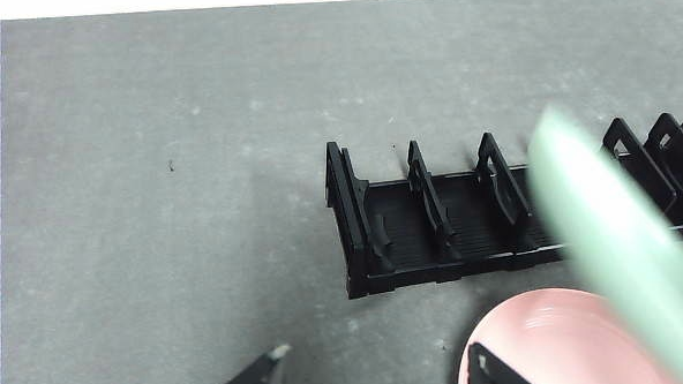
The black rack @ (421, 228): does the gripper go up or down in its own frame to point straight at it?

down

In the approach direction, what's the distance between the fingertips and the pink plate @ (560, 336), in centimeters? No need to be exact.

29 centimeters

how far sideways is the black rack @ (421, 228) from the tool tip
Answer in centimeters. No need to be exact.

right: 4 centimeters

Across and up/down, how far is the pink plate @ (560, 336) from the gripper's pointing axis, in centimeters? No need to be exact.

right: 16 centimeters, down: 17 centimeters

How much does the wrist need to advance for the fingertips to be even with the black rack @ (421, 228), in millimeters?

369 millimeters

